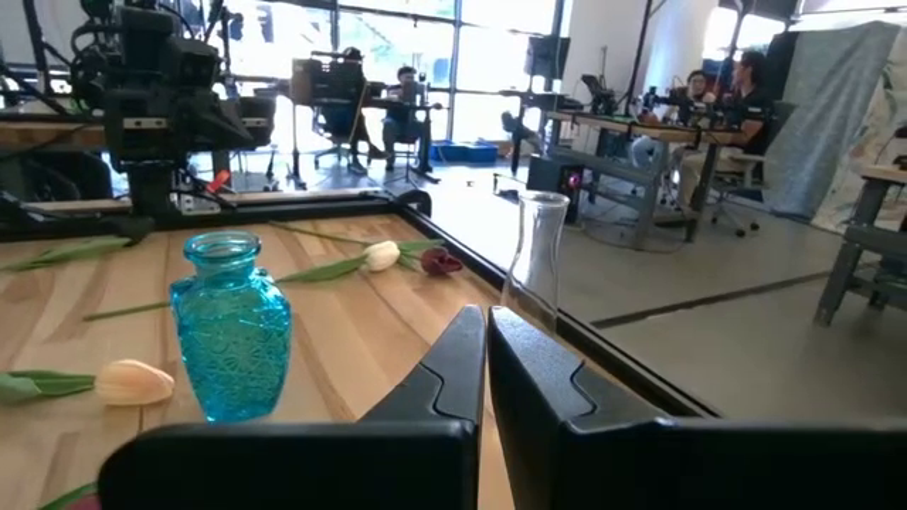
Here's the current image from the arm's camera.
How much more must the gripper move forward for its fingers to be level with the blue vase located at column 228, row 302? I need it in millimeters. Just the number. 155
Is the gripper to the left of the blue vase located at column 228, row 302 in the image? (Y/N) N
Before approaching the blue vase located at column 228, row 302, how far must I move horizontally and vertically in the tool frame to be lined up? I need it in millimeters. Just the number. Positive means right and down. [-146, 72]
